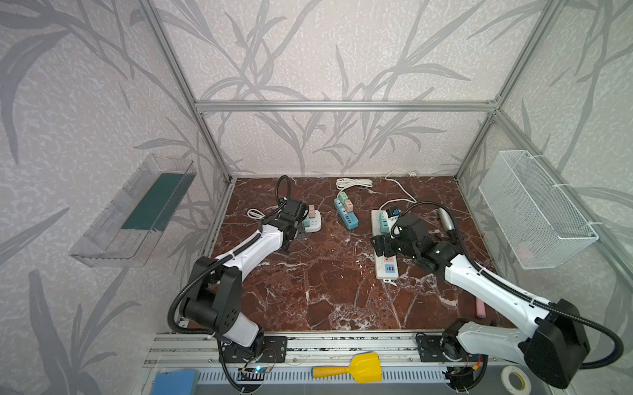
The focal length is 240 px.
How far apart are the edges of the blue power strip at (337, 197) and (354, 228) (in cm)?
16.6
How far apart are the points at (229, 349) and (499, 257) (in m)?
1.065
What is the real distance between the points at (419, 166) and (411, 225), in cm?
73.5
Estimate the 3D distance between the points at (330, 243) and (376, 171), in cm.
49.0
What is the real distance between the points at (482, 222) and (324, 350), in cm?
87.8
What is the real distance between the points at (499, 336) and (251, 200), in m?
1.024
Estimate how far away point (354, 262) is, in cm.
95.2
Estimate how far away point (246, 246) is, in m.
0.537
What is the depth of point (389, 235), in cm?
73.5
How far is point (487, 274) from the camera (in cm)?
50.3
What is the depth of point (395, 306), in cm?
84.4
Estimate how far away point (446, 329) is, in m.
0.688
